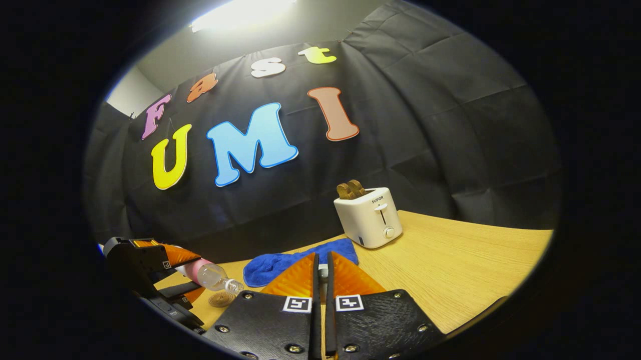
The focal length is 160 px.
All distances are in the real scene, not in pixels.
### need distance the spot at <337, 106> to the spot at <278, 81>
0.304 m

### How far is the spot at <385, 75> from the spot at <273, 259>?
0.861 m

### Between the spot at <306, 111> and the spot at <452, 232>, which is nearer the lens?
The spot at <452, 232>

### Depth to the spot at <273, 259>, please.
0.344 m

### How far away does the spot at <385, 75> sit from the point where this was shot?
0.498 m

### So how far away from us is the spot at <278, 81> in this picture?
0.558 m

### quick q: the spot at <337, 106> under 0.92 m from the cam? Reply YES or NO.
YES

